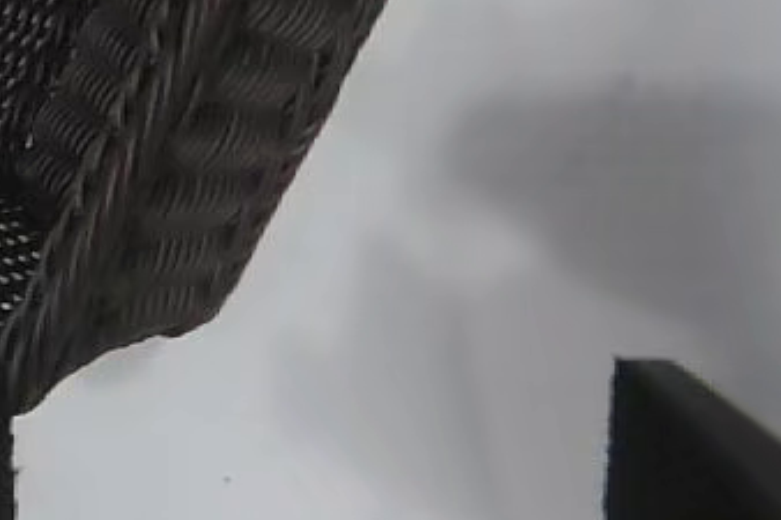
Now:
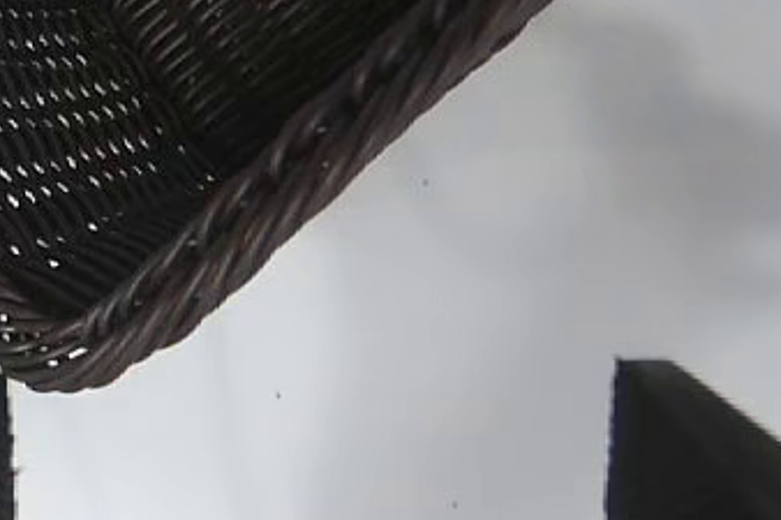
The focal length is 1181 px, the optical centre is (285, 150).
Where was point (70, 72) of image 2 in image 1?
[11, 247]
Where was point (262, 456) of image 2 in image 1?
out of view
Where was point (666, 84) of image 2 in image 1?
[445, 99]
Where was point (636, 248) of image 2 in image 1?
[454, 233]
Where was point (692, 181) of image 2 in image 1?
[480, 165]
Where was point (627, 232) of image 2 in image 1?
[444, 223]
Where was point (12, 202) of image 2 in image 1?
out of view
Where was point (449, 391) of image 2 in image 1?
[347, 408]
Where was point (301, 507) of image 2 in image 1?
out of view
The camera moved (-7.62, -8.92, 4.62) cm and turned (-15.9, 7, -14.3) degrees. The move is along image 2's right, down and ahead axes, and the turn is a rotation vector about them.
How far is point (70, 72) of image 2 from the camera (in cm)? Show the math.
Match in image 1: (11, 247)
Lens distortion: small
Corrected for the turn = (11, 247) rotated by (15.9, -7, 14.3) degrees = (-129, -179)
Shift in y = -179 − 72 = -251 px
Pixels from centre = -179 − 150 = -329 px
Depth = (focal length × move down − pixels from centre × move ahead) / shift = (1181 × (-8.92) − (-329) × 4.62) / (-251) = (-10534.52 − (-1519.98)) / (-251) = -9014.54 / (-251) = 35.9 cm
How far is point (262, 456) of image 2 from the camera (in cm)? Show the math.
Match in image 1: out of view, so can't triangulate
Estimated depth ≈ 34.1 cm
